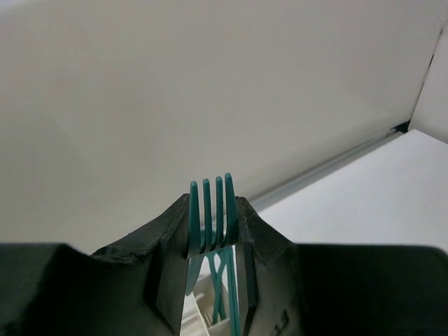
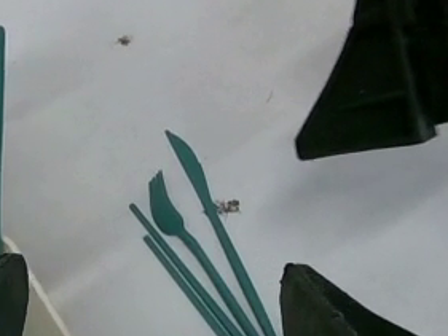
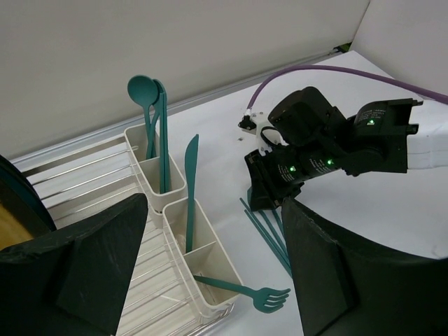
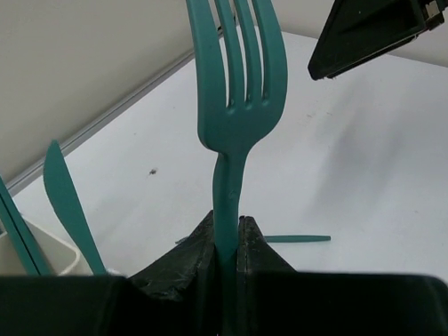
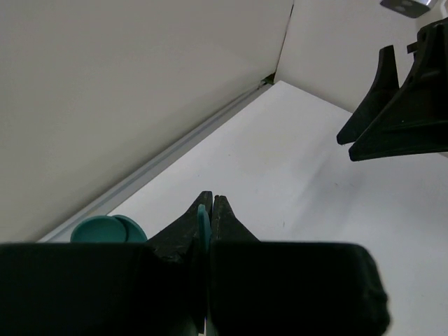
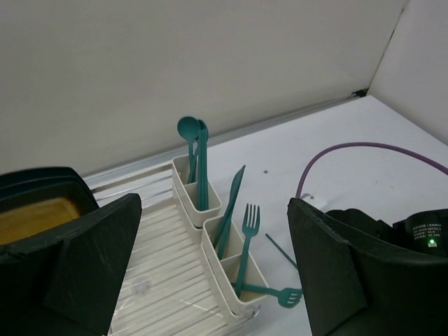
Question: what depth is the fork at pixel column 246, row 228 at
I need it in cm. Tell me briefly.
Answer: About 36.9 centimeters from the camera.

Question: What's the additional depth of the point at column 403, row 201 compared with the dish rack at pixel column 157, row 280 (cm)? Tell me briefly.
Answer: The point at column 403, row 201 is farther by 14.7 centimeters.

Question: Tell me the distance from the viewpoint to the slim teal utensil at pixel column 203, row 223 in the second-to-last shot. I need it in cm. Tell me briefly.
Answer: Estimated at 10.5 centimeters.

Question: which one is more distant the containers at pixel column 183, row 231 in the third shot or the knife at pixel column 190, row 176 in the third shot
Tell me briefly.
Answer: That would be the containers.

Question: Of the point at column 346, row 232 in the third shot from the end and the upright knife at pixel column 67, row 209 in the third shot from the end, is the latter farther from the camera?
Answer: No

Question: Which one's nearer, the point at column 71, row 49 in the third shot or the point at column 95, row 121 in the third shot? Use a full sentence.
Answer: I'd say the point at column 71, row 49 in the third shot.

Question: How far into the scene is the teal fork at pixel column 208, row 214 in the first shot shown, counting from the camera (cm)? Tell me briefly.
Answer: Maybe 13.3 centimeters.

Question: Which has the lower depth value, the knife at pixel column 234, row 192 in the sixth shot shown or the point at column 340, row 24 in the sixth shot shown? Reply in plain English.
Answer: Going with the knife at pixel column 234, row 192 in the sixth shot shown.

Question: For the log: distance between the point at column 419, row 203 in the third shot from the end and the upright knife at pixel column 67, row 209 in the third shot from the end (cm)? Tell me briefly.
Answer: About 42.9 centimeters.

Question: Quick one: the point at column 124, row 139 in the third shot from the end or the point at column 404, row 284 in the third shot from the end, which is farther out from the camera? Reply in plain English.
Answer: The point at column 124, row 139 in the third shot from the end, I'd say.

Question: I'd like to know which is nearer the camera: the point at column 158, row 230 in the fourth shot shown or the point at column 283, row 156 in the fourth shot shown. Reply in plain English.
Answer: The point at column 158, row 230 in the fourth shot shown.

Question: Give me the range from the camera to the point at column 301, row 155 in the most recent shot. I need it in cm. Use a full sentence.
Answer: The camera is 74.3 centimeters from the point at column 301, row 155 in the most recent shot.

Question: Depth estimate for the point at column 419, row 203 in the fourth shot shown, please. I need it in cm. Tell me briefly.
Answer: Somewhere near 44.7 centimeters.

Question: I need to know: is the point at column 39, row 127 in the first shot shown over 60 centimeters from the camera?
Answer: No

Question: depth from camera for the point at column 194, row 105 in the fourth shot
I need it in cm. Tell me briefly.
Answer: Roughly 63.8 centimeters.

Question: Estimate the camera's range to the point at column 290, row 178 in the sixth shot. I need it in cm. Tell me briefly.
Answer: I'd say 68.9 centimeters.

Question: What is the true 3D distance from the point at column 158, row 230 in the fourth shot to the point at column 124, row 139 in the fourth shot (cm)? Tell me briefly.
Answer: ~20.2 centimeters

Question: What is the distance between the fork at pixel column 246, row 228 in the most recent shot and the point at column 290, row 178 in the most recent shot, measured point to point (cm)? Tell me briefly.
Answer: Somewhere around 35.3 centimeters.

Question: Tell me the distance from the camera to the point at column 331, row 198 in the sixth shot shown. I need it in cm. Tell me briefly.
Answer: I'd say 64.9 centimeters.

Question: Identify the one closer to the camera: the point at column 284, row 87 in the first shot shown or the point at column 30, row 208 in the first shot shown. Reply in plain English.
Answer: Going with the point at column 30, row 208 in the first shot shown.

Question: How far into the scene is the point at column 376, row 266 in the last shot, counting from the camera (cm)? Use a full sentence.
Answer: The camera is 6.2 centimeters from the point at column 376, row 266 in the last shot.

